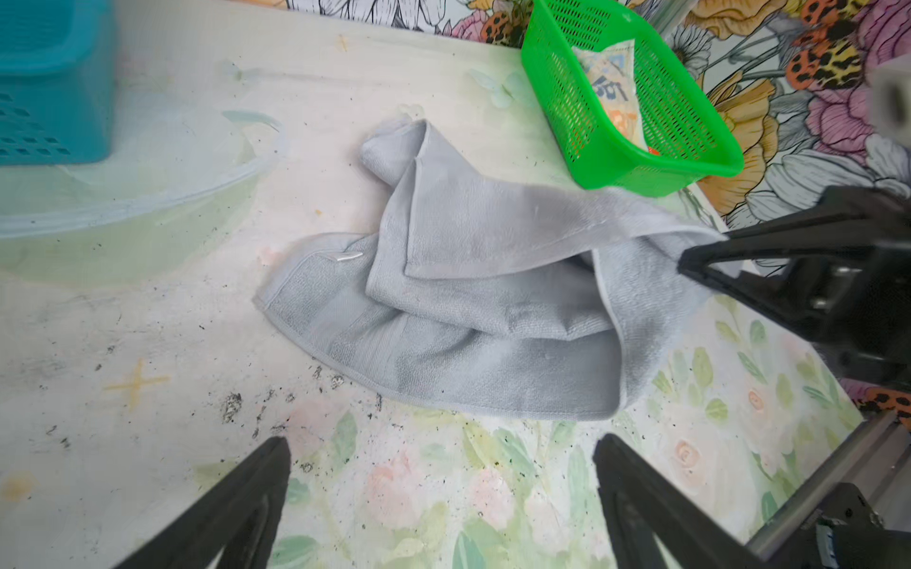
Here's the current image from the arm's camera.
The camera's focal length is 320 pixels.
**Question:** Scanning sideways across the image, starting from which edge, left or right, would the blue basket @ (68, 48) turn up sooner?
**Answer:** left

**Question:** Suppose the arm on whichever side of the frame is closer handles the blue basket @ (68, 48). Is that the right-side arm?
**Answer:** no

